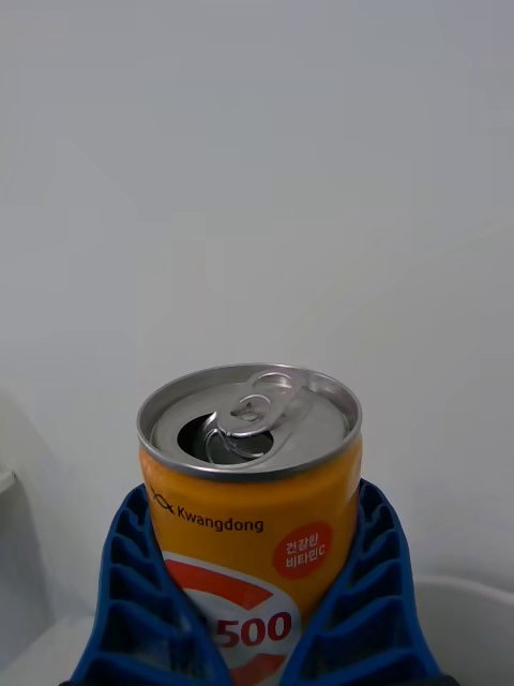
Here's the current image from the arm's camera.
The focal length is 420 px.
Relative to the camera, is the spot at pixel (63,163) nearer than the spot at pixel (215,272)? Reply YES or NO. NO
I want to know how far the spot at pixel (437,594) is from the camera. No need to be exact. 246 mm
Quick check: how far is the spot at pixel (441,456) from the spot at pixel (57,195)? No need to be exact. 371 mm
